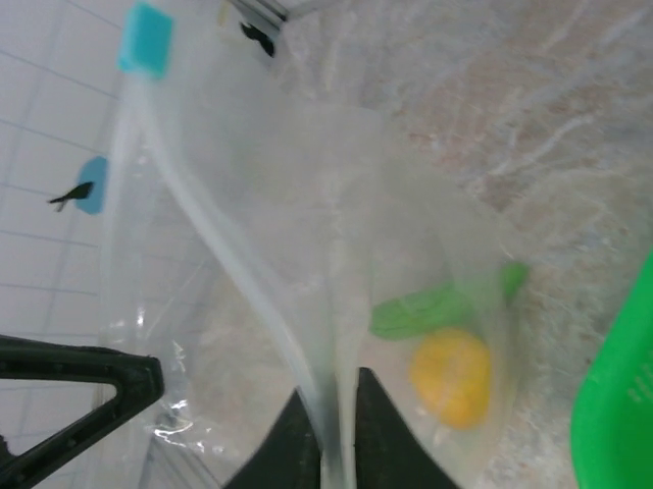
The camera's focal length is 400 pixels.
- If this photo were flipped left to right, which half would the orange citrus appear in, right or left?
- left
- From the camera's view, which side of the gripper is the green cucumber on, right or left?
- right
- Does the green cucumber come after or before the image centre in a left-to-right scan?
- after
